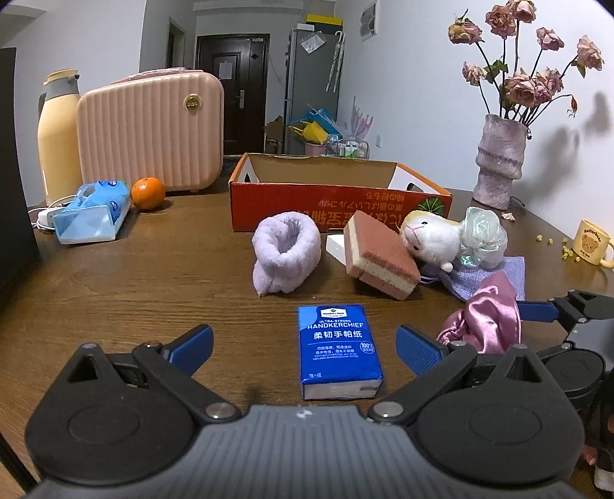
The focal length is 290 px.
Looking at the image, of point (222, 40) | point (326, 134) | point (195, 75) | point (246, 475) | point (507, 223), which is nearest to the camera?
point (246, 475)

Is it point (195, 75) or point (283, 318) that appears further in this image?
point (195, 75)

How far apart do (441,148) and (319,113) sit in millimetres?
1614

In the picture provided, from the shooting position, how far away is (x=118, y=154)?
0.435 m

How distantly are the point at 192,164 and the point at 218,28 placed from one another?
4611mm

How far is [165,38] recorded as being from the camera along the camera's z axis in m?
2.256

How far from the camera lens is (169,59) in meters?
2.771

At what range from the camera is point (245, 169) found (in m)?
0.477

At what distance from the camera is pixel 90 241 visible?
32.9 centimetres

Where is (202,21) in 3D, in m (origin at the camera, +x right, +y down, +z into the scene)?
(-1.633, -3.725, 3.181)

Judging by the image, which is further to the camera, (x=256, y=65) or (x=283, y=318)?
(x=256, y=65)

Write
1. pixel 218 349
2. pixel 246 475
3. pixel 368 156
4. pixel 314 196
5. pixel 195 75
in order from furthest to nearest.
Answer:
pixel 368 156
pixel 195 75
pixel 314 196
pixel 218 349
pixel 246 475

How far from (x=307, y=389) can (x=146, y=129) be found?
503 mm

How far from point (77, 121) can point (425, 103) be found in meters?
1.467

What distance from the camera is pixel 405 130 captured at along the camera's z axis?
1489 millimetres

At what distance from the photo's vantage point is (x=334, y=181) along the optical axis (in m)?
0.593

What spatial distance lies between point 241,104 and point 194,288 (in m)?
4.675

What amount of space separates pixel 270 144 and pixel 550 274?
4449mm

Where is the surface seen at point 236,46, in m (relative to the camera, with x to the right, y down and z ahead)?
(-1.096, -3.335, 3.579)

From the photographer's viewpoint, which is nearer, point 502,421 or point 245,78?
point 502,421

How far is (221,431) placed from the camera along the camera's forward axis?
0.051 metres

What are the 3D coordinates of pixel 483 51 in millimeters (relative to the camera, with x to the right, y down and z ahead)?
(690, -796, 734)

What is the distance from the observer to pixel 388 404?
62 millimetres
